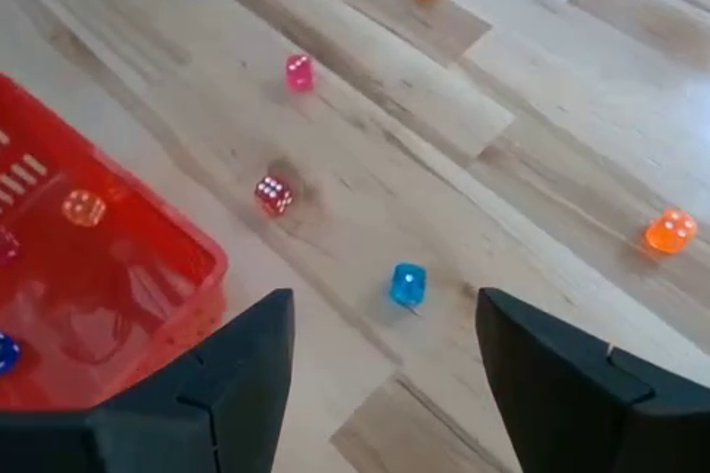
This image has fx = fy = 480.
| L/R offset from the jaws to the orange die at (671, 232) | 12.9 centimeters to the right. |
| fingertip-to-red basket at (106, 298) distance | 16.5 centimeters. |
| fingers to the blue die at (407, 283) forward along the gripper's pointing direction | 8.2 centimeters. |
| remaining stroke from the gripper tips to the red die at (274, 195) | 11.8 centimeters. |
| the orange die at (671, 232) ahead of fingertips along the tool axis | 9.5 centimeters. |
| the blue die at (407, 283) horizontal side vs hand | Right. |
